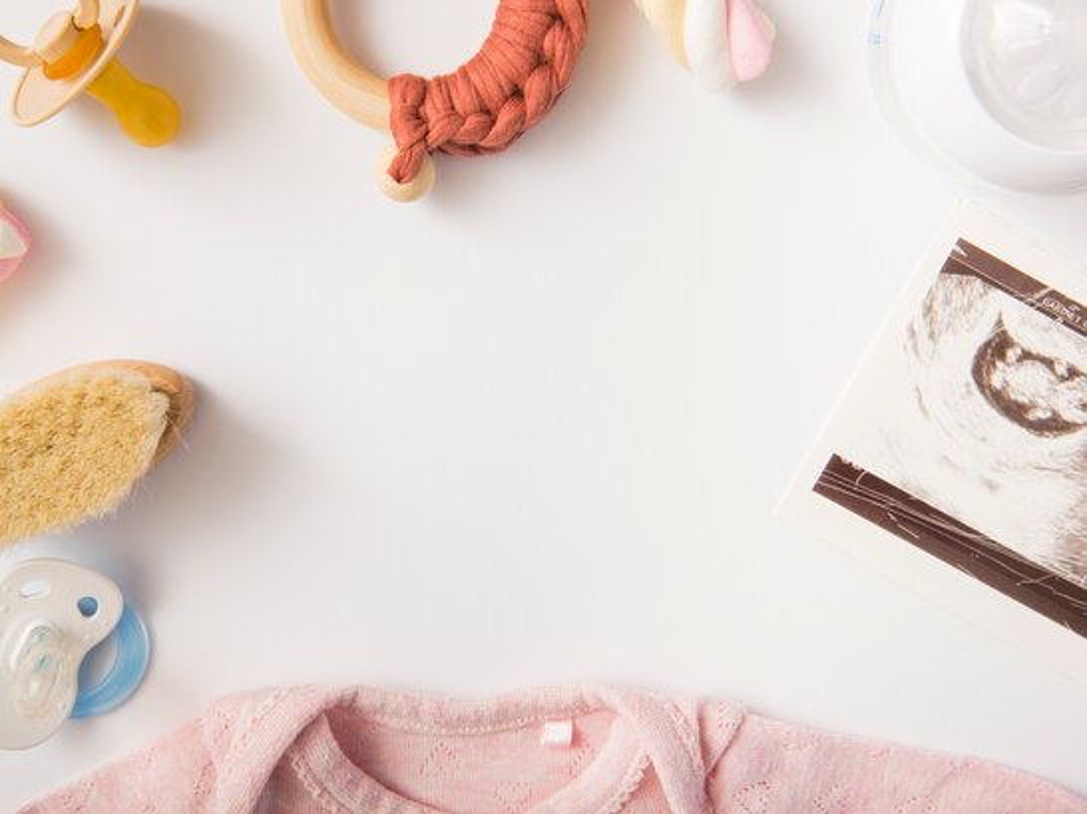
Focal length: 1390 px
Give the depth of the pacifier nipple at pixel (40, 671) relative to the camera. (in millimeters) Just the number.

293

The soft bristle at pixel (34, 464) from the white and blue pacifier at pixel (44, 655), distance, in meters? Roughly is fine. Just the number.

0.04

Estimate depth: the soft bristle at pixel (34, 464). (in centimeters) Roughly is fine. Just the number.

28

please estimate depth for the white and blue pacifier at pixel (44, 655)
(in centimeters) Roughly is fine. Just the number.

29

